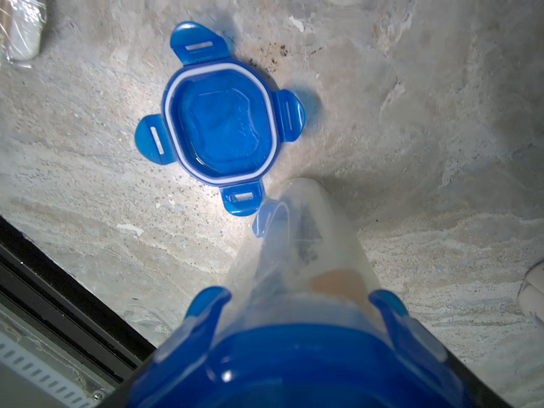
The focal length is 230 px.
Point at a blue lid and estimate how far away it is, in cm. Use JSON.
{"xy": [222, 128], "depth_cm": 17.5}
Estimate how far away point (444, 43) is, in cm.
16.1
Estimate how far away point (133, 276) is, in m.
0.227
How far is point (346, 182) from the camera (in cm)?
19.5
